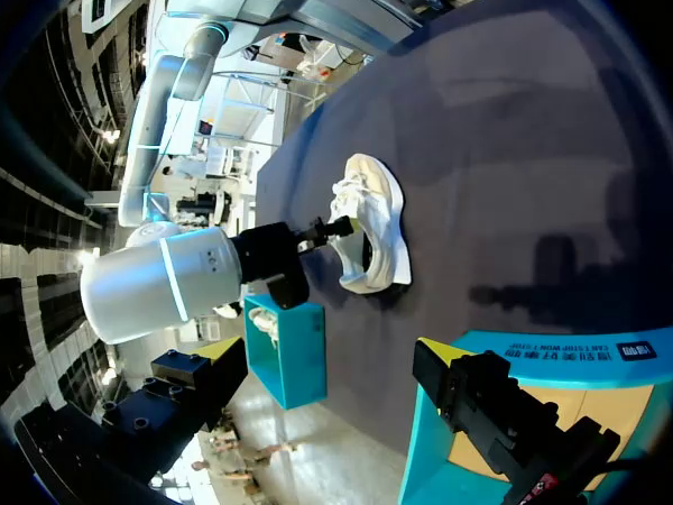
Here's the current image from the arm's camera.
Behind the spot at pixel [236, 238], at a greater camera distance, sits the spot at pixel [234, 84], by 2.4 m.
The 3D distance between the spot at pixel [480, 93] and the spot at pixel [215, 147] comes to 3.9 m.
Measured from the camera, the spot at pixel [215, 147] is 3.2 m away.
The actual distance between the spot at pixel [236, 238] and the spot at pixel [477, 134] is close to 0.4 m.
The distance from the camera to the spot at pixel [480, 93] is 0.3 m.
Seen from the camera, the spot at pixel [243, 177] lies at a depth of 3.8 m.
